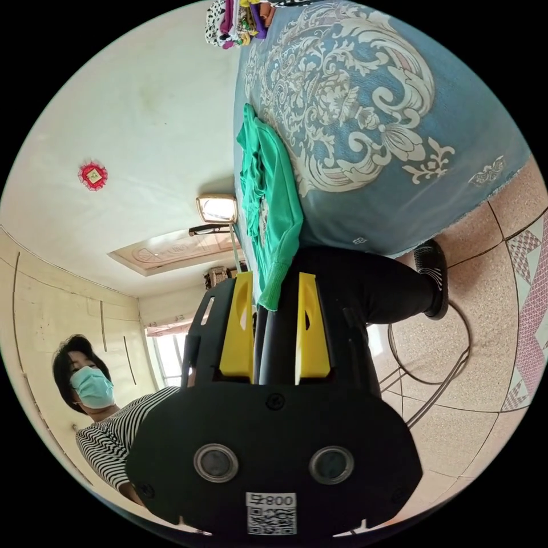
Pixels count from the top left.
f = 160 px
Judge whether the surface at (166, 306) lies more than 30 feet away from the camera.
No.

If you measured straight from the surface at (166, 306) to the surface at (239, 238) with a ruler, what would you get? Tell me briefly.
They're about 10.4 feet apart.

Tell me: the surface at (201, 220) or the surface at (402, 365), which is nearer the camera? Tell me briefly.
The closer one is the surface at (402, 365).

How far does the camera sit from the surface at (234, 177)? Tell me briefly.
About 4.0 feet from the camera.

How far is the surface at (277, 141) from the surface at (382, 162)? Tell me briefly.
Close to 0.8 feet.

